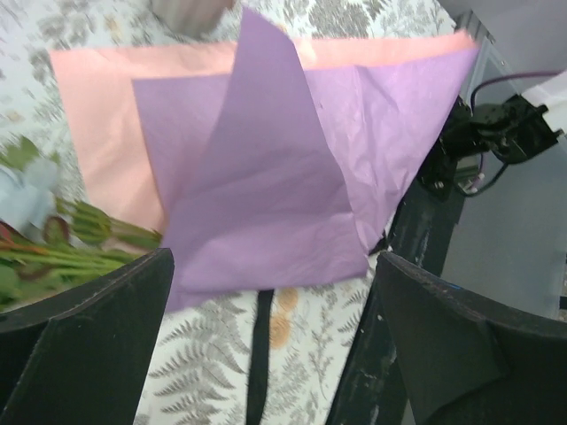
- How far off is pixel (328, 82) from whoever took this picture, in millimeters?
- 459 millimeters
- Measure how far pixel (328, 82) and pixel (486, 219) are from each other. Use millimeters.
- 403 millimeters
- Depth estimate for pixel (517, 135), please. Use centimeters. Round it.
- 46 centimeters
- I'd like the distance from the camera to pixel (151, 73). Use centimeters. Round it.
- 36 centimeters
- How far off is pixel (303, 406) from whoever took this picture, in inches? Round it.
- 16 inches
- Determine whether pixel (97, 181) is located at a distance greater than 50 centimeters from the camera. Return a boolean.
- false
